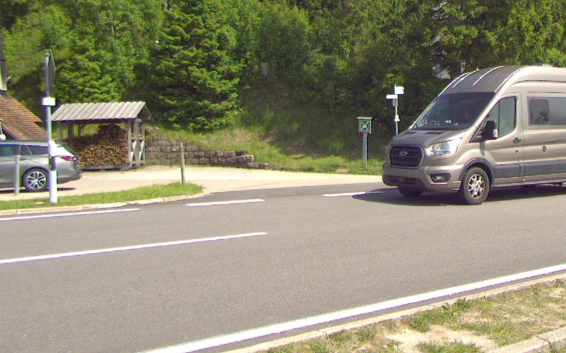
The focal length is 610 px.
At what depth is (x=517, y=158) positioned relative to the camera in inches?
450

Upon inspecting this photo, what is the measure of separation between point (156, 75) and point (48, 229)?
73.0ft

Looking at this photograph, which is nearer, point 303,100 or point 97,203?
point 97,203

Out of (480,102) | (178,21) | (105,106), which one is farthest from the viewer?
(178,21)

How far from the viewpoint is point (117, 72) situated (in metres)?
32.4

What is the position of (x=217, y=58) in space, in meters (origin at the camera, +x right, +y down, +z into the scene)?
(-3.28, -5.81, 30.99)

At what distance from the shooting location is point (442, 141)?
36.2 feet

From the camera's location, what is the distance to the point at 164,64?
2945 centimetres

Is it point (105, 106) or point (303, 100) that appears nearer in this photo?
point (105, 106)

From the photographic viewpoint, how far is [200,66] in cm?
2919

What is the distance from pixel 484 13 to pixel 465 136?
15056 mm

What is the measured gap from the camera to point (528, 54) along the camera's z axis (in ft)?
91.9

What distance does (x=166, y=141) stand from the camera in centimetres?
2940

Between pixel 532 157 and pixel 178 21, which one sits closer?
pixel 532 157

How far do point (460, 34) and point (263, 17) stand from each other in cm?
1277

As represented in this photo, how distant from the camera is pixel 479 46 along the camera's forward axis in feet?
78.6

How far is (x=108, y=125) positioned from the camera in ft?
92.5

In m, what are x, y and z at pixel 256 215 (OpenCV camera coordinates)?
(-0.38, 0.56, 9.42)

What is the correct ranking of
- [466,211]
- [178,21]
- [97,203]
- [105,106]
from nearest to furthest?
[466,211]
[97,203]
[105,106]
[178,21]

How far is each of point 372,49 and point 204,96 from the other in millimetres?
8597

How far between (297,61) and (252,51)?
8.15 feet

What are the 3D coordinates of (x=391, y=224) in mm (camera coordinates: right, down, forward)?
(1462, 625, 8079)

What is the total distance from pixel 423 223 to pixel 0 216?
6.25m
